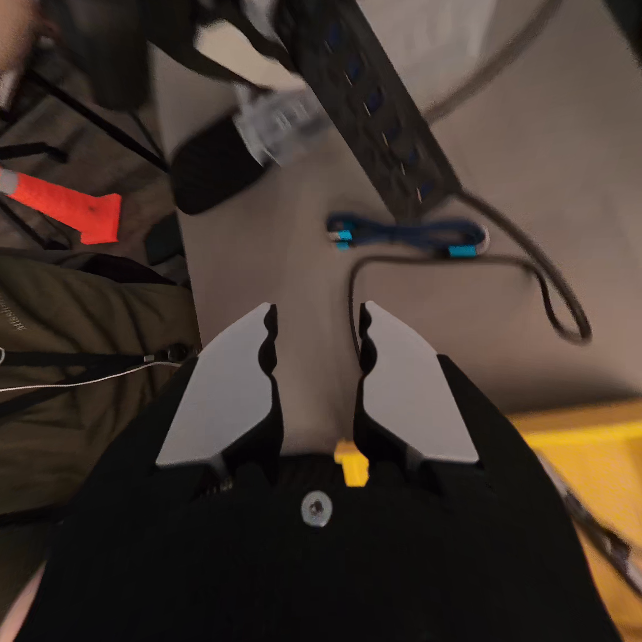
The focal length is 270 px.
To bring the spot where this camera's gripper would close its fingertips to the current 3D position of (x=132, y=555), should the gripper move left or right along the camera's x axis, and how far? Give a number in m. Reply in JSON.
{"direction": "left", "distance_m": 0.030}

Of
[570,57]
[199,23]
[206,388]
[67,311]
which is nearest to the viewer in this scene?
[206,388]

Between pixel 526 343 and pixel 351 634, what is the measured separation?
1.024ft

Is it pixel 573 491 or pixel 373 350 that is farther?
pixel 573 491

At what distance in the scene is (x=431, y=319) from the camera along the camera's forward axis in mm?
306

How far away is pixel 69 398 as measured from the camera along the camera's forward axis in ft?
1.058

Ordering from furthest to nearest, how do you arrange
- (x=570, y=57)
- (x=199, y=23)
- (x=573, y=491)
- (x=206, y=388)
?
1. (x=570, y=57)
2. (x=573, y=491)
3. (x=199, y=23)
4. (x=206, y=388)

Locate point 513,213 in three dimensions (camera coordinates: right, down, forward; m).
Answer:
(0.204, -0.113, 0.285)

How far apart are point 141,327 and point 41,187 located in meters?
1.604

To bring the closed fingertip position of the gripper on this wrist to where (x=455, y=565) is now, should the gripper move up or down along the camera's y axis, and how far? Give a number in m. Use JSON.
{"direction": "down", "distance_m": 0.046}

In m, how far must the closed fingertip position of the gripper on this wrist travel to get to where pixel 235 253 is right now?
0.311

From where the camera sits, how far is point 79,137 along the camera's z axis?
6.104 feet

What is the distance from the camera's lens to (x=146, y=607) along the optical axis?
39 mm

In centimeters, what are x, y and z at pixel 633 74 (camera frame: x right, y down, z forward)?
(29.9, -23.7, 25.8)

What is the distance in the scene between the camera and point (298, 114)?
31.4cm

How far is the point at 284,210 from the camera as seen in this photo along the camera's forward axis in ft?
1.268

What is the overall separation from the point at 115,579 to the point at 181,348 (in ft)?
1.503

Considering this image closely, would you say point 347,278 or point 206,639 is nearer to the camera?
point 206,639

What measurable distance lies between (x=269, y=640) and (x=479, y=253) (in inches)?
13.07

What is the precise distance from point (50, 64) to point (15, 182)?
3.907 ft

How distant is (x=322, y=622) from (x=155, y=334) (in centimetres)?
47.9

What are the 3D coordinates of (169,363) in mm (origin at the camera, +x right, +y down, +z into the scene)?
(-240, 68, 426)

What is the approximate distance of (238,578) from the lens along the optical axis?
0.138 feet

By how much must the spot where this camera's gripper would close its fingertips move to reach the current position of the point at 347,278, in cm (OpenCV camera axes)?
(3.5, -4.7, 20.0)

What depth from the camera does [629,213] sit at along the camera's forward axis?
25.2 centimetres

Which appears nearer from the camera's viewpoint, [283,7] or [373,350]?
[373,350]

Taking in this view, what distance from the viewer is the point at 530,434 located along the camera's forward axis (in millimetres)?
193
